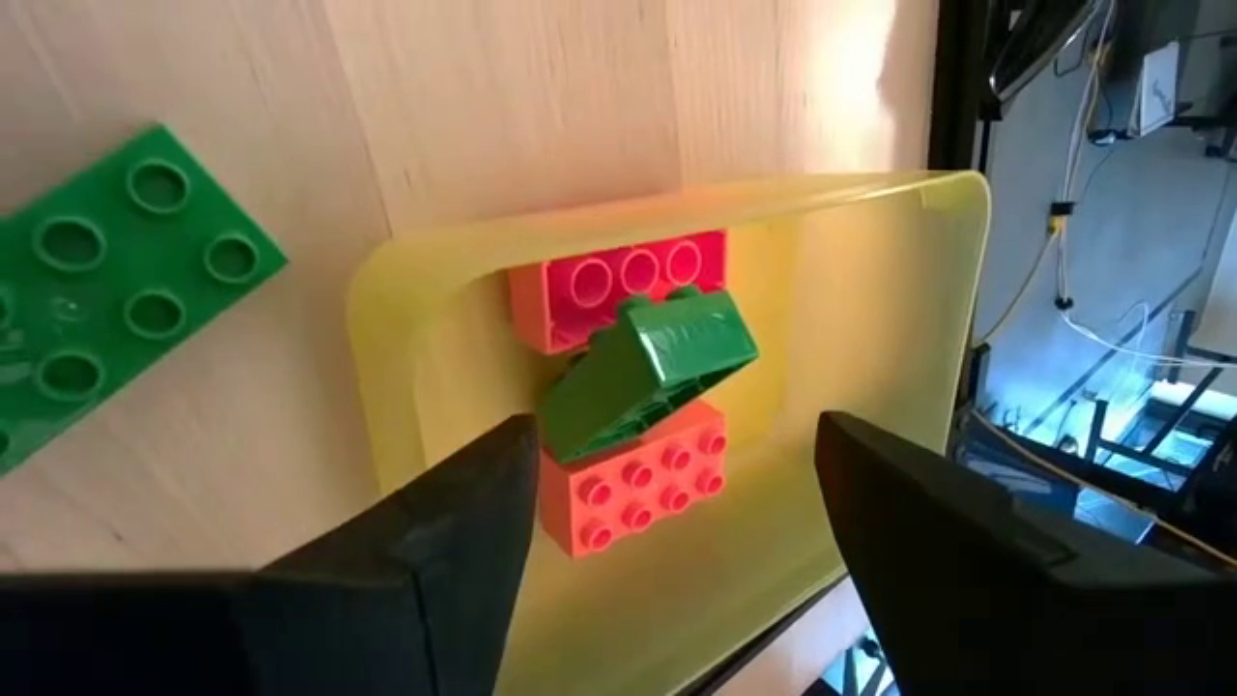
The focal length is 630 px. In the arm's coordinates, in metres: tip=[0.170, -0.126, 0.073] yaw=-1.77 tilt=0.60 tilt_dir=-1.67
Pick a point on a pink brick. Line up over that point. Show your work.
Pink brick: pixel (619, 281)
Going straight down, the gripper lands at: (479, 337)
Gap right in the image ≈ 0.026 m
Gap up in the image ≈ 0.018 m
Image right, in the arm's axes = (cos(yaw), sin(yaw)) = (cos(-1.77), sin(-1.77)) = (-0.198, -0.980)
Image up, in the arm's axes = (-sin(yaw), cos(yaw)) = (0.980, -0.198)
Move = gap right * image right + gap up * image up = 0.026 * (-0.198, -0.980) + 0.018 * (0.980, -0.198) = (0.012, -0.029) m
Target = tip + move = (0.170, -0.126) + (0.012, -0.029) = (0.182, -0.155) m
Distance to move = sqrt(0.012^2 + (-0.029)^2) = 0.031 m
Lined up to begin with (within 0.02 m)? 0.031 >= 0.02, so no
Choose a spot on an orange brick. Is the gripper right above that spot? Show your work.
Orange brick: pixel (638, 492)
Going straight down, the gripper lands at: (479, 337)
Gap right in the image ≈ 0.041 m
Gap up in the image ≈ -0.053 m
Image right, in the arm's axes = (cos(yaw), sin(yaw)) = (cos(-1.77), sin(-1.77)) = (-0.198, -0.980)
Image up, in the arm's axes = (-sin(yaw), cos(yaw)) = (0.980, -0.198)
Move = gap right * image right + gap up * image up = 0.041 * (-0.198, -0.980) + (-0.053) * (0.980, -0.198) = (-0.060, -0.030) m
Target = tip + move = (0.170, -0.126) + (-0.060, -0.030) = (0.110, -0.156) m
Distance to move = sqrt((-0.060)^2 + (-0.030)^2) = 0.067 m
Lined up (within 0.02 m)? 0.067 >= 0.02, so no
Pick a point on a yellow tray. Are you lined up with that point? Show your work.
Yellow tray: pixel (872, 252)
Going straight down, the gripper lands at: (479, 337)
Gap right in the image ≈ 0.145 m
Gap up in the image ≈ 0.015 m
Image right, in the arm's axes = (cos(yaw), sin(yaw)) = (cos(-1.77), sin(-1.77)) = (-0.198, -0.980)
Image up, in the arm's axes = (-sin(yaw), cos(yaw)) = (0.980, -0.198)
Move = gap right * image right + gap up * image up = 0.145 * (-0.198, -0.980) + 0.015 * (0.980, -0.198) = (-0.014, -0.145) m
Target = tip + move = (0.170, -0.126) + (-0.014, -0.145) = (0.156, -0.271) m
Distance to move = sqrt((-0.014)^2 + (-0.145)^2) = 0.146 m
Lined up (within 0.02 m)? 0.146 >= 0.02, so no
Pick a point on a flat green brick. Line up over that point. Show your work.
Flat green brick: pixel (116, 290)
Going straight down, the gripper lands at: (479, 337)
Gap right in the image ≈ -0.076 m
Gap up in the image ≈ 0.027 m
Image right, in the arm's axes = (cos(yaw), sin(yaw)) = (cos(-1.77), sin(-1.77)) = (-0.198, -0.980)
Image up, in the arm's axes = (-sin(yaw), cos(yaw)) = (0.980, -0.198)
Move = gap right * image right + gap up * image up = -0.076 * (-0.198, -0.980) + 0.027 * (0.980, -0.198) = (0.042, 0.069) m
Target = tip + move = (0.170, -0.126) + (0.042, 0.069) = (0.212, -0.057) m
Distance to move = sqrt(0.042^2 + 0.069^2) = 0.081 m
Lined up to begin with (within 0.02 m)? 0.081 >= 0.02, so no
